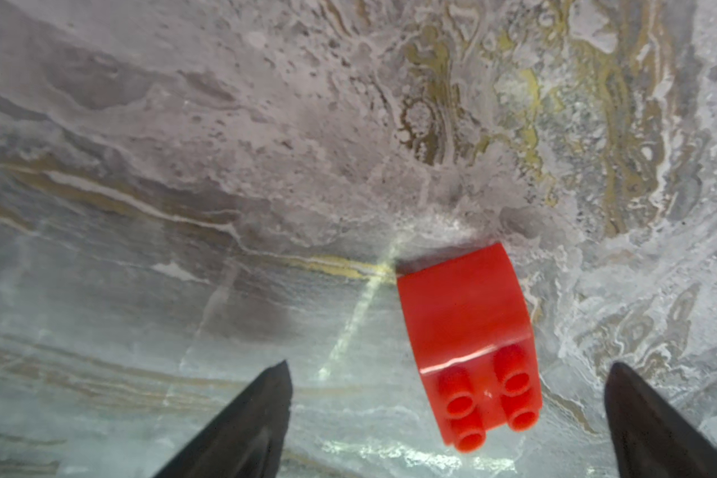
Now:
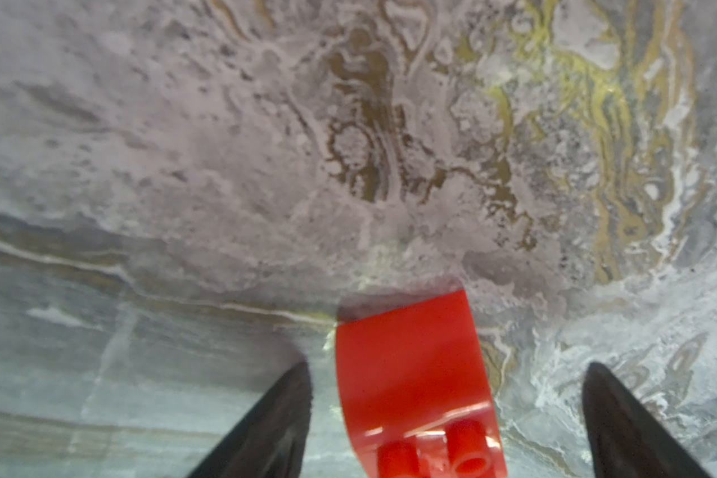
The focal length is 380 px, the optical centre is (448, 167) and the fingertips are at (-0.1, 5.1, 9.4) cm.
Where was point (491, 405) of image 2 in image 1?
[530, 341]
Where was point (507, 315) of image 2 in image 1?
[535, 266]
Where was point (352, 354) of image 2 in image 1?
[413, 302]
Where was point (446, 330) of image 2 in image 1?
[490, 279]
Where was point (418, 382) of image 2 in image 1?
[469, 326]
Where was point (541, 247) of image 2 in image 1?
[562, 203]
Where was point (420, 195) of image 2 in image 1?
[468, 159]
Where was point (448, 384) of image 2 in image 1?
[494, 327]
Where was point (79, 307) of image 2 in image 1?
[194, 262]
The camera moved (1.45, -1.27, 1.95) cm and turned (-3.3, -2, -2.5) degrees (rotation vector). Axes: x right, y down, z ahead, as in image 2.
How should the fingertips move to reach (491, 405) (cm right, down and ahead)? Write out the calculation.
Same point in image 1: (530, 341)
Lens distortion: small
With the camera's turn undone = (530, 341) rotated by (3.3, 2, 2.5) degrees = (535, 320)
Parallax in y = 320 - 405 = -85 px
Pixels from centre = 320 - 167 = 153 px
Depth = (focal length * move down - pixels from centre * move ahead) / parallax = (380 * (-1.27) - 153 * 1.95) / (-85) = (-482.6 - 298.35) / (-85) = -780.95 / (-85) = 9.2 cm
Right of the camera ≈ 1.0 cm
Down from the camera ≈ 5.4 cm
Offset = (right, down, depth) - fingertips = (1.0, 5.4, 9.2) - (-0.1, 5.1, 9.4) = (1.1, 0.3, -0.2) cm
Between the fingers? yes
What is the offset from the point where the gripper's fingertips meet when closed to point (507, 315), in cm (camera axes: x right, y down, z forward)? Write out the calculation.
Same point in image 1: (535, 266)
Lens distortion: small
With the camera's turn undone = (535, 266) rotated by (3.3, 2, 2.5) degrees = (544, 248)
Parallax in y = 248 - 315 = -67 px
Pixels from centre = 248 - 167 = 81 px
Depth = (focal length * move down - pixels from centre * move ahead) / parallax = (380 * (-1.27) - 81 * 1.95) / (-67) = (-482.6 - 157.95) / (-67) = -640.55 / (-67) = 9.6 cm
Right of the camera ≈ 1.5 cm
Down from the camera ≈ 3.5 cm
Offset = (right, down, depth) - fingertips = (1.5, 3.5, 9.6) - (-0.1, 5.1, 9.4) = (1.6, -1.6, 0.2) cm
Between the fingers? maybe
